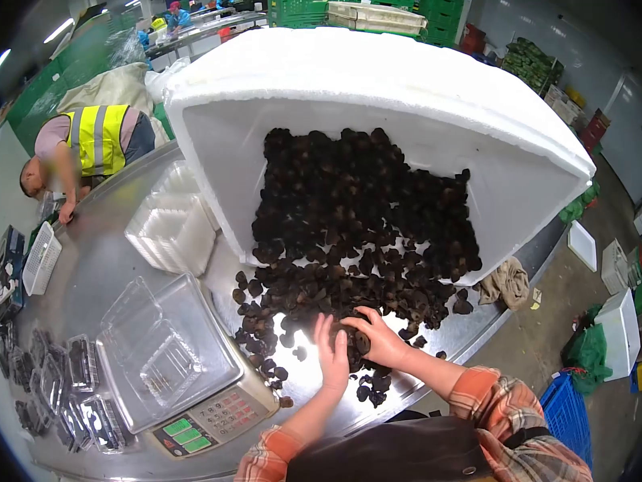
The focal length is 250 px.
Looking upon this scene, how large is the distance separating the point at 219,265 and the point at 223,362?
0.278 meters

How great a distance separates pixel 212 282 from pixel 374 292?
0.392 meters

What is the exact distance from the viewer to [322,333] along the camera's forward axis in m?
0.440

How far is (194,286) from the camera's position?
443mm

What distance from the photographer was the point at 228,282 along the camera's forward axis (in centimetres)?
58.0

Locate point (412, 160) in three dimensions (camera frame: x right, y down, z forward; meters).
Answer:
(0.234, -0.210, 0.582)

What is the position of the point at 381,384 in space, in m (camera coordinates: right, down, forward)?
(0.126, 0.300, 0.441)

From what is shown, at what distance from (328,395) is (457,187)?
57.1 centimetres

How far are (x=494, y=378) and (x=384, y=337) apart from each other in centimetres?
21.2

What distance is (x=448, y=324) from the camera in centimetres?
51.7

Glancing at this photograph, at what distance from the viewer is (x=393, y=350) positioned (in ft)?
1.278

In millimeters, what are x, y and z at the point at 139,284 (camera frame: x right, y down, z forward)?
(-404, 95, 432)

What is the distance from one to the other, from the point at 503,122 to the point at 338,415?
57.2 centimetres

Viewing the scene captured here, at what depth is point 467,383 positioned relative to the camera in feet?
0.918

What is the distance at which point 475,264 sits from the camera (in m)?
0.487

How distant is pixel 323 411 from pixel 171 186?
634 millimetres

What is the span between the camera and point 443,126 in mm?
475

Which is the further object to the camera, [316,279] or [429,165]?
[429,165]

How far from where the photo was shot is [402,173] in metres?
0.605
